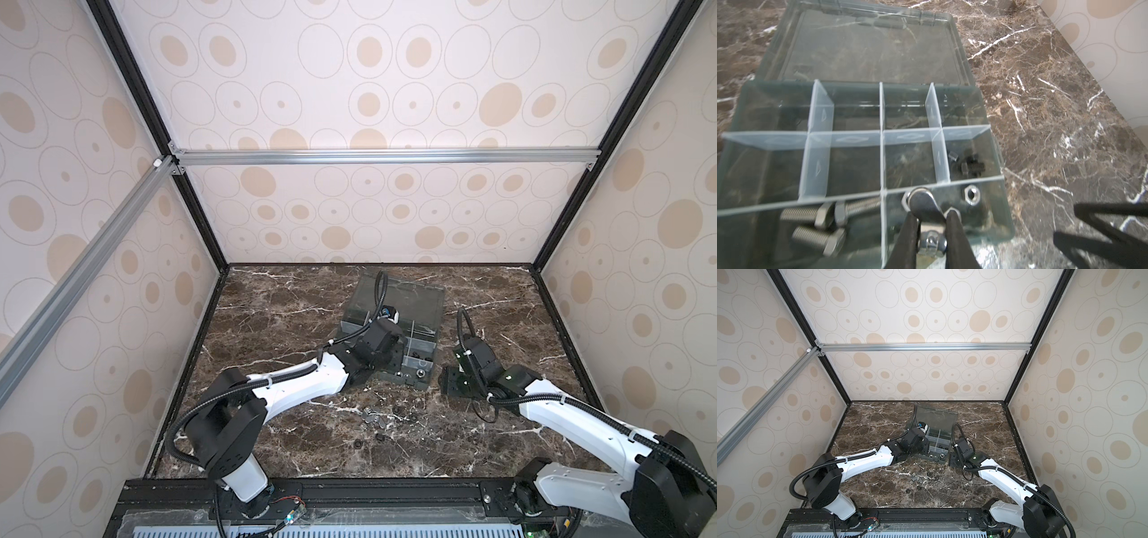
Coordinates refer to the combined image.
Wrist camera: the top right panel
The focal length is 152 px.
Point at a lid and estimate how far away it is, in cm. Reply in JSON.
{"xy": [868, 47], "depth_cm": 27.9}
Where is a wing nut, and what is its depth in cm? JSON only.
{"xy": [924, 203], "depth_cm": 8.8}
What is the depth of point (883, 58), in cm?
27.8
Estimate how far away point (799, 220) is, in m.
0.17
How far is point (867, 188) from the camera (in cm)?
20.3
